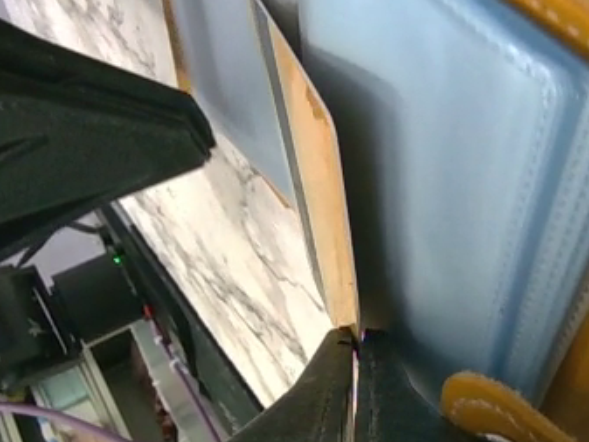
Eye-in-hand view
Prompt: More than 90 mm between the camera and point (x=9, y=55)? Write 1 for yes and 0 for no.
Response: 1

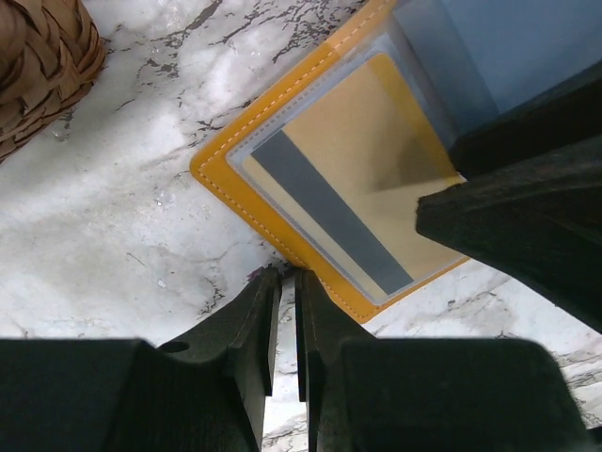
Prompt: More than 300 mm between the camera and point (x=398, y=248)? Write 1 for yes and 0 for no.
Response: 0

